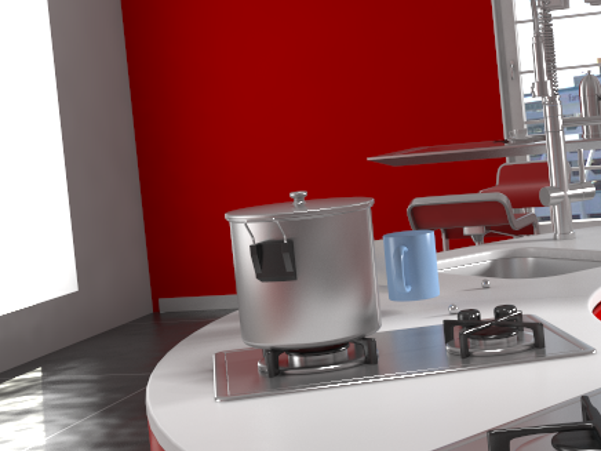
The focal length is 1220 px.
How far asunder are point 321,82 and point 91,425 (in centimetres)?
321

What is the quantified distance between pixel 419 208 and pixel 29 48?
363 cm

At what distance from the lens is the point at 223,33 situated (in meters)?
7.95

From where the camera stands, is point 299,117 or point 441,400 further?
point 299,117

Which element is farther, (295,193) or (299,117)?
(299,117)

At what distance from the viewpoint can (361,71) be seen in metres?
7.66

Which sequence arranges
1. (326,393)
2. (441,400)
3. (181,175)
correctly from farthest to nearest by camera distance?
(181,175) → (326,393) → (441,400)

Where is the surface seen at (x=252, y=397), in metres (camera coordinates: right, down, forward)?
(-0.05, 0.20, 1.41)

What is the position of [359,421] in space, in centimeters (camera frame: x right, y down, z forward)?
(6, 20, 126)

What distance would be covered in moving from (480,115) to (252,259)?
6.10m

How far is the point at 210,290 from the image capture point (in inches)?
323

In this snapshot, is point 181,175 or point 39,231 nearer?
point 39,231

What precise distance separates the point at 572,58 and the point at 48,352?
355 centimetres

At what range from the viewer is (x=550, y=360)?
4.70ft

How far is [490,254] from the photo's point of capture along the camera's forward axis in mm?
2550

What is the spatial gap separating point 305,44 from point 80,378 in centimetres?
266

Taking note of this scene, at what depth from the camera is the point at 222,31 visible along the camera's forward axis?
795 centimetres

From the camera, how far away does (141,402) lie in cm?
561

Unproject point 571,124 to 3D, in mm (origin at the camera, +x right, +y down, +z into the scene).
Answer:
(581, -215, 2583)

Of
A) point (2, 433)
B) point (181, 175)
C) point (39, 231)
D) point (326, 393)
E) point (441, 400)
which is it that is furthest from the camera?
point (181, 175)

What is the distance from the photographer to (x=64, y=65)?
7.49 m

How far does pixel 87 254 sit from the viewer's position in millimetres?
7622

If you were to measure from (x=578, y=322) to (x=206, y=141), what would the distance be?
6538mm
